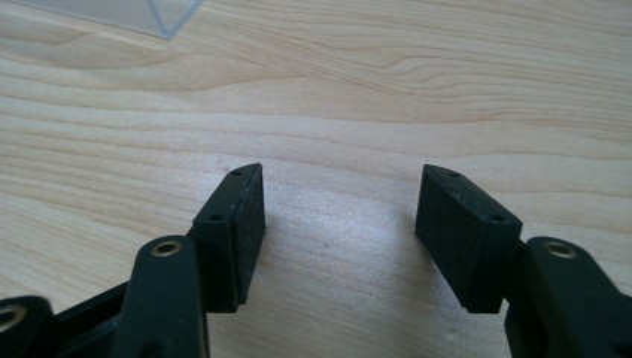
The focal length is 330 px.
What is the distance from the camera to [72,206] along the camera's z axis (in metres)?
0.117

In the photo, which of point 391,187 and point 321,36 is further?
point 321,36

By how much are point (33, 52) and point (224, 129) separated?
0.350 ft

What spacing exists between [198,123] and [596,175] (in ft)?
0.519

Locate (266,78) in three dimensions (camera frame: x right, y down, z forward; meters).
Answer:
(-0.022, -0.045, 0.146)

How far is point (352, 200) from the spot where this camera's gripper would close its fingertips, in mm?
8

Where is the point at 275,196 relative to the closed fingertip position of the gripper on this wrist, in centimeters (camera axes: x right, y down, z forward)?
(-2.4, 0.0, 0.7)

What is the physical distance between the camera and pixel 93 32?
16.0cm

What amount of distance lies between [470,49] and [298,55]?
0.271 feet

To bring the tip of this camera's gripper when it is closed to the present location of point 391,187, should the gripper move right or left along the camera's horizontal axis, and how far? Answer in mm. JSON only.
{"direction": "right", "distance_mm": 19}

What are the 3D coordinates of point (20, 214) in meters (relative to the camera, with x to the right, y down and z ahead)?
(-0.106, 0.013, 0.116)

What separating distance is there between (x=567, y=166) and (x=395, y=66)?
0.265ft

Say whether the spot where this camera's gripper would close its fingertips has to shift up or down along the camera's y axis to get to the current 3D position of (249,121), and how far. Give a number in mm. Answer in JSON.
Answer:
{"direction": "up", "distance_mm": 30}

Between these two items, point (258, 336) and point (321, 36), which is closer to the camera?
point (258, 336)

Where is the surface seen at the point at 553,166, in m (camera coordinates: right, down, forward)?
(0.093, -0.005, 0.125)

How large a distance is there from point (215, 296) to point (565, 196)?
0.413 feet

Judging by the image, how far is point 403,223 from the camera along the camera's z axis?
0.376ft

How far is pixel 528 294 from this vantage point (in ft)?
0.207

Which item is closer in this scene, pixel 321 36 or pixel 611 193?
pixel 611 193

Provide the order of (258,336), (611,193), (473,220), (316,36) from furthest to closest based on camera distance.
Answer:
(316,36) → (611,193) → (258,336) → (473,220)

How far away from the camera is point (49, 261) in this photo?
10.8cm

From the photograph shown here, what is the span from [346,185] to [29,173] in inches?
4.78

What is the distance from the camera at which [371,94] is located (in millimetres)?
142

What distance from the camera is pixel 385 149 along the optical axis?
0.422 ft

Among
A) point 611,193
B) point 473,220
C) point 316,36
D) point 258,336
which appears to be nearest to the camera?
point 473,220

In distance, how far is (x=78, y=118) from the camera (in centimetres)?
13.5

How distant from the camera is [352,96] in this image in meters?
0.141
